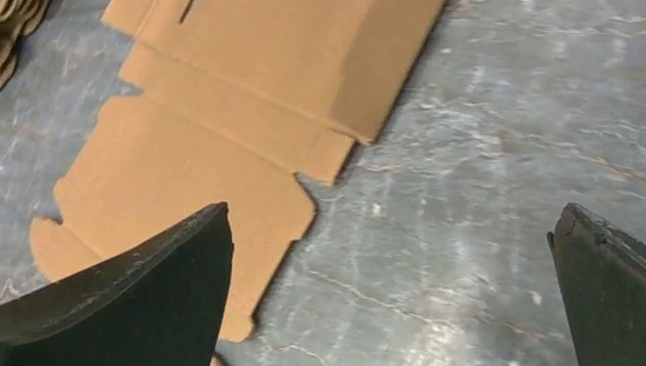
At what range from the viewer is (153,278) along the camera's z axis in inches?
4.22

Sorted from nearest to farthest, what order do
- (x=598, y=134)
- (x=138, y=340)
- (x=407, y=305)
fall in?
1. (x=138, y=340)
2. (x=598, y=134)
3. (x=407, y=305)

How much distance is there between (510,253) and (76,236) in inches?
9.16

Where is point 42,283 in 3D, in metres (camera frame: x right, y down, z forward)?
(-0.147, 0.053, 0.340)

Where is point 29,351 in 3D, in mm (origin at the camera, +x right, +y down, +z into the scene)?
(-33, 19, 74)

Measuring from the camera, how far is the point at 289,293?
25.5 cm

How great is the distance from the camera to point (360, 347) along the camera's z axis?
231mm

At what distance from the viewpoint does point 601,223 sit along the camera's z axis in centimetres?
12.2

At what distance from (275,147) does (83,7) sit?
205 millimetres

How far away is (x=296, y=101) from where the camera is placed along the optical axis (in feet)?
0.931

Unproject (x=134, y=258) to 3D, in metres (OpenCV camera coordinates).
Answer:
(-0.033, 0.013, 0.111)

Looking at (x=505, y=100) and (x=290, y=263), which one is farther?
(x=290, y=263)

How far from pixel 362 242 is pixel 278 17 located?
132mm

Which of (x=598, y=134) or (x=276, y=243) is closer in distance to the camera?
(x=598, y=134)

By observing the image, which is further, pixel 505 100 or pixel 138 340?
pixel 505 100

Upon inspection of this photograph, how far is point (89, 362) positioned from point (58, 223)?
285 mm

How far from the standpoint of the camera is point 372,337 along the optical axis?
0.230 meters

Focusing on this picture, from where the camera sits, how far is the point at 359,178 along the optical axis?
0.831 feet

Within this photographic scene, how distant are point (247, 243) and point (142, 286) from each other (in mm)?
170

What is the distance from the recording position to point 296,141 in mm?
277

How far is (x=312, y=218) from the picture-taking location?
259mm

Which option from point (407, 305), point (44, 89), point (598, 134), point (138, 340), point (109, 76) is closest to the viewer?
point (138, 340)

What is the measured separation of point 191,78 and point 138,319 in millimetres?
242
